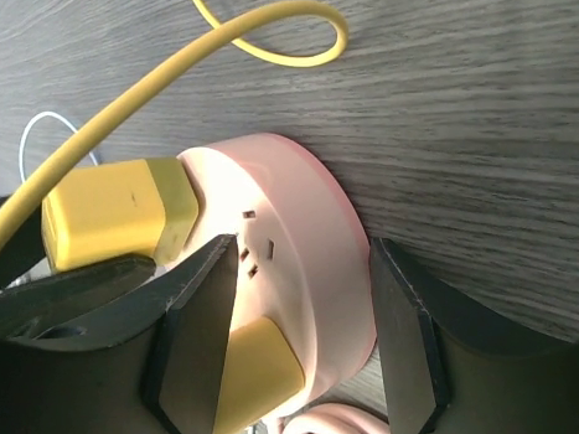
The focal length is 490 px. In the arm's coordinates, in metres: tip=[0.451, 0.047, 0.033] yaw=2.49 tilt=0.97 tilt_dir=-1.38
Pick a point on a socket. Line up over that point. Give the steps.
Socket: at (263, 190)
Where the gripper would land: (301, 245)
Offset right in the image ≈ -0.008 m
Offset up in the image ≈ 0.018 m
Image right, in the arm's axes = (cos(yaw), sin(yaw)) = (cos(2.49), sin(2.49)) = (-0.795, 0.606)
Image up, in the arm's axes = (-sin(yaw), cos(yaw)) = (-0.606, -0.795)
Move = offset right × image right + offset up × image up = -0.008 × (-0.795, 0.606) + 0.018 × (-0.606, -0.795) = (-0.005, -0.019) m
Target = tip + move = (0.451, 0.047) + (-0.005, -0.019) = (0.446, 0.028) m
Length of the move = √((-0.005)² + (-0.019)²) = 0.01965 m
Lined up already (within 0.02 m)? 0.01965 < 0.02, so yes
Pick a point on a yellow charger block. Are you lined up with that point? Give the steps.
Yellow charger block: at (130, 206)
Where the gripper would land: (301, 245)
Offset right in the image ≈ -0.044 m
Offset up in the image ≈ 0.009 m
Image right, in the arm's axes = (cos(yaw), sin(yaw)) = (cos(2.49), sin(2.49)) = (-0.795, 0.606)
Image up, in the arm's axes = (-sin(yaw), cos(yaw)) = (-0.606, -0.795)
Move = offset right × image right + offset up × image up = -0.044 × (-0.795, 0.606) + 0.009 × (-0.606, -0.795) = (0.030, -0.034) m
Target = tip + move = (0.451, 0.047) + (0.030, -0.034) = (0.481, 0.013) m
Length of the move = √(0.030² + (-0.034)²) = 0.045 m
Lined up (within 0.02 m)? 0.045 ≥ 0.02, so no
